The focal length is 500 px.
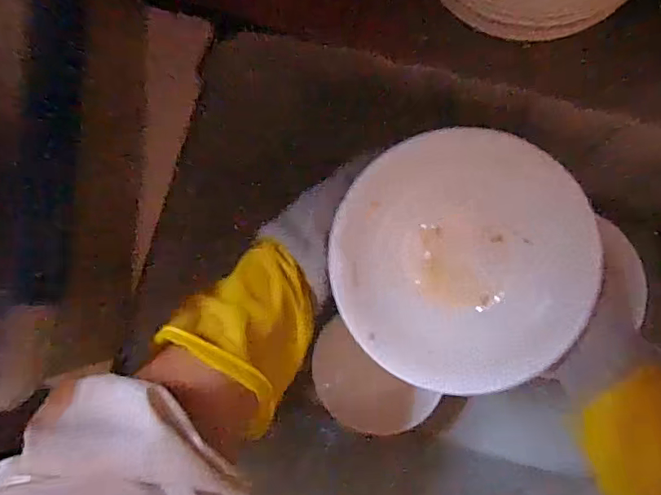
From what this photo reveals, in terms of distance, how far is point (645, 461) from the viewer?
0.307 m

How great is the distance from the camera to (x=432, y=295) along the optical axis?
368 millimetres

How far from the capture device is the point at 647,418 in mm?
305

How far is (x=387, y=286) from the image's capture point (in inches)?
14.40

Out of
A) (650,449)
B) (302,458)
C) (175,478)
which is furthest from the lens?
(302,458)

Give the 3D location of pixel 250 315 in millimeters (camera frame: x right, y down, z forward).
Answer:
(-47, 41, 306)

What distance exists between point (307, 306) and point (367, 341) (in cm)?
4.8

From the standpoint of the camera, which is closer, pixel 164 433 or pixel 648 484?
pixel 164 433

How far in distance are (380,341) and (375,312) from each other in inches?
0.84

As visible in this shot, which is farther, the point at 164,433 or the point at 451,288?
the point at 451,288

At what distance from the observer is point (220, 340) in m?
0.293

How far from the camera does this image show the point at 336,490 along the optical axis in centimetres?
58.2

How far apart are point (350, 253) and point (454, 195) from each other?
87 millimetres

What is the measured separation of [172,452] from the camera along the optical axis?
23.7 centimetres

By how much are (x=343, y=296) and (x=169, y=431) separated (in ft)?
0.499

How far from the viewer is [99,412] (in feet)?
0.795

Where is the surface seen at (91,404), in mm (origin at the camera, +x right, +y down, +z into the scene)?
(-111, 73, 245)

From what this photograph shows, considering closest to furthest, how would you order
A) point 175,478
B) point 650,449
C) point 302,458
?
1. point 175,478
2. point 650,449
3. point 302,458

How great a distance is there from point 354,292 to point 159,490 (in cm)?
17.7

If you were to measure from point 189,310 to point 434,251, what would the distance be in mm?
175

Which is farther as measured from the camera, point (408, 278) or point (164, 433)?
point (408, 278)

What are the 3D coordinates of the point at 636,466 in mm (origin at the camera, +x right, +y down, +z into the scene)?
(197, 141, 311)

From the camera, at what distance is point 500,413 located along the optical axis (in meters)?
0.602
